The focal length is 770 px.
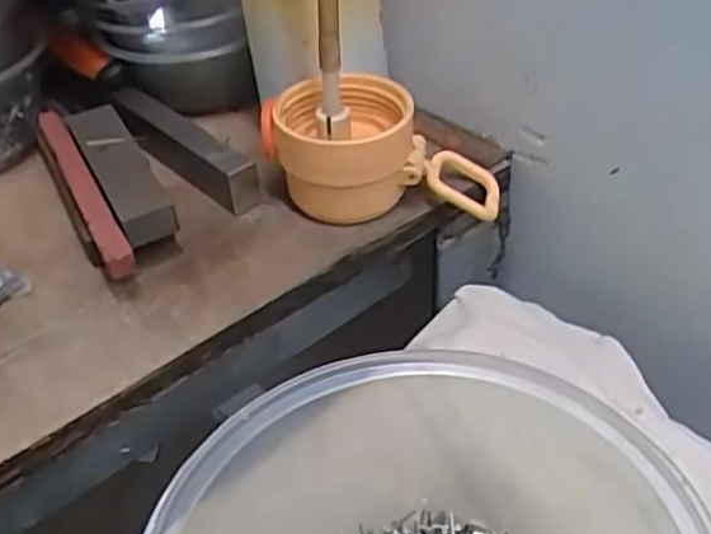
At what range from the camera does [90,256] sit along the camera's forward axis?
14.07 inches

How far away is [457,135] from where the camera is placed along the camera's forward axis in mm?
406

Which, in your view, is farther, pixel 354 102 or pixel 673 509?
pixel 354 102

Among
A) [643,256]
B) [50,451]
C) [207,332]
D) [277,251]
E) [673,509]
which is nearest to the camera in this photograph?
[673,509]

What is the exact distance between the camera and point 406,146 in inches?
13.63

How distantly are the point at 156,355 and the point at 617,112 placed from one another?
24.1 centimetres

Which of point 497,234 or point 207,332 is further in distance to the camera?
point 497,234

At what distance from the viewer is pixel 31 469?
287 millimetres

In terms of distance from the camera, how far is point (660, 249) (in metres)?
0.39

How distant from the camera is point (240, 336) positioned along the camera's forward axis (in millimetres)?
329

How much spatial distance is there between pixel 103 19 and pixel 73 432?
0.740 feet

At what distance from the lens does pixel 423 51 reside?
40.4 cm

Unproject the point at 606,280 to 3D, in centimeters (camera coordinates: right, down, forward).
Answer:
(12.8, 0.7, 39.5)

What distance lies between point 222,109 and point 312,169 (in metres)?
0.13

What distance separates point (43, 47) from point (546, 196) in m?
0.28

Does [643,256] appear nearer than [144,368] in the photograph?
No

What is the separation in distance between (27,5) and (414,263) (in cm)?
23.7

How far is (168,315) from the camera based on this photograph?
32.6 centimetres

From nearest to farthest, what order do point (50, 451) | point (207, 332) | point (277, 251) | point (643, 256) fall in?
point (50, 451), point (207, 332), point (277, 251), point (643, 256)

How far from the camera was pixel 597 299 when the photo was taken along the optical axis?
1.310ft

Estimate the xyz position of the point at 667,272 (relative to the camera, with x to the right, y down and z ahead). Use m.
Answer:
(0.156, 0.003, 0.389)

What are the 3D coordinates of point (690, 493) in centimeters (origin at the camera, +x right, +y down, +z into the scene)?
(8.5, 5.8, 19.8)

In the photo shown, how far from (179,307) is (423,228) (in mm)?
122
